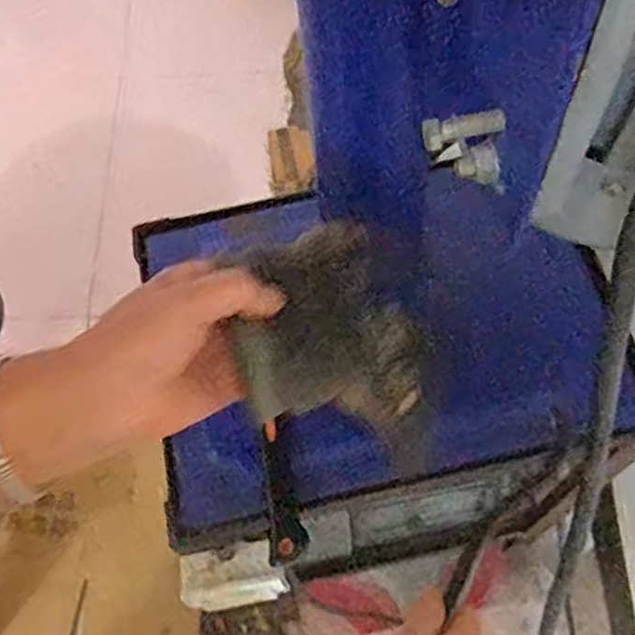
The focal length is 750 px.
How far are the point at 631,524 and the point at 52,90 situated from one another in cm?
140.0

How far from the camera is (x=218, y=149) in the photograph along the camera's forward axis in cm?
177.7

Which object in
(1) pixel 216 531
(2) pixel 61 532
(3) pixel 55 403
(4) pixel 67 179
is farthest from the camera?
(4) pixel 67 179

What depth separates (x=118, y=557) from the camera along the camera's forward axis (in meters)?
1.208

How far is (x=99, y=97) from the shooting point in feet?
5.343

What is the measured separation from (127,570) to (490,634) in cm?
58.0

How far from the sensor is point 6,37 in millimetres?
1536

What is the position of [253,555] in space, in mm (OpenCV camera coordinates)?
(-55, 205, 640)

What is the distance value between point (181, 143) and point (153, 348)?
57.46 inches

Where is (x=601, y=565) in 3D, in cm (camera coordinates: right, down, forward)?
(43.0, 37.5, 112.1)

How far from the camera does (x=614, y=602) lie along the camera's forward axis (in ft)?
3.619

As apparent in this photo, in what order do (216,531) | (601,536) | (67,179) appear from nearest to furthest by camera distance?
1. (216,531)
2. (601,536)
3. (67,179)

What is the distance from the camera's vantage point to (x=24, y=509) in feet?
4.067

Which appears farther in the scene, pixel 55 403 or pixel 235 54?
pixel 235 54

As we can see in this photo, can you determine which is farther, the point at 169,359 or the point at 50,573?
the point at 50,573

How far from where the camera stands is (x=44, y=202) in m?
1.712

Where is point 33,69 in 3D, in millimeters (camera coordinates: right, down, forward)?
(-603, -527, 1590)

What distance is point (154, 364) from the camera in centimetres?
36.3

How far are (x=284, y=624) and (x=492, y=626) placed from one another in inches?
12.56

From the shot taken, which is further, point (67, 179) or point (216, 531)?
point (67, 179)

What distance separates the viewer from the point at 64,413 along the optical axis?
35.2 cm

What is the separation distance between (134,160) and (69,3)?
0.353 metres

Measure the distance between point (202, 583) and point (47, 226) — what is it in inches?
51.14
